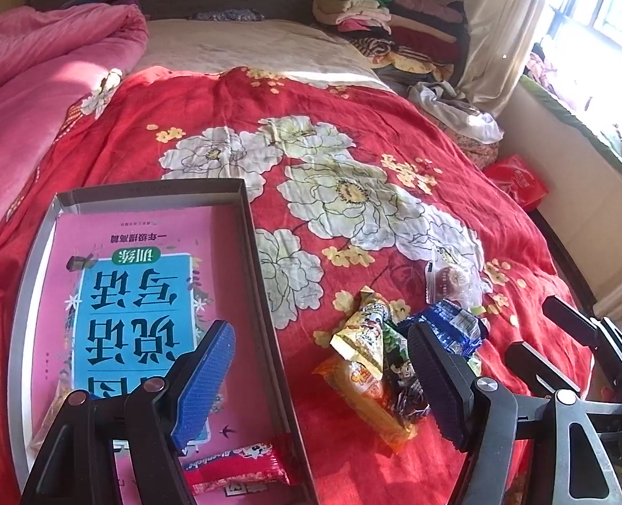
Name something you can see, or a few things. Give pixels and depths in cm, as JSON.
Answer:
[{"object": "pink-and-blue book cover", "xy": [140, 312], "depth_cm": 21.2}, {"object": "red wrapped bar", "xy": [235, 469], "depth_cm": 14.0}, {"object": "grey rectangular tray", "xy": [254, 265], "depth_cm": 24.1}]

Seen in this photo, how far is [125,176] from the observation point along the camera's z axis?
29.6 cm

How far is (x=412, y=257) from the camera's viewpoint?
0.297 metres

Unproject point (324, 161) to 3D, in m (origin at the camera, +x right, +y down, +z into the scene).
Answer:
(0.018, -0.121, 0.378)

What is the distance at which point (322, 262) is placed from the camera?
0.926 ft

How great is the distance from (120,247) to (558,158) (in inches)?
70.87

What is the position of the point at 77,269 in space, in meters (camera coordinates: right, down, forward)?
(-0.224, 0.017, 0.216)

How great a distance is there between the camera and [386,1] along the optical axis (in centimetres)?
118.1

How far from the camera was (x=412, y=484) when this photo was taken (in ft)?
0.551

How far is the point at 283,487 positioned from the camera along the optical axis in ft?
0.514

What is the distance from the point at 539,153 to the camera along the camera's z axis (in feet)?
3.916

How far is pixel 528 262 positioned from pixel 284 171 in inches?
15.36

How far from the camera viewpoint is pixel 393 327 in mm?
224

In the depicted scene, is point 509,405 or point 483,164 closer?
point 509,405

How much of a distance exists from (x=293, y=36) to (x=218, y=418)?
132.9 centimetres

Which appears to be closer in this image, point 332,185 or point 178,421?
point 178,421

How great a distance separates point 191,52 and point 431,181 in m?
0.790

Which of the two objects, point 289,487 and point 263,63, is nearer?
point 289,487
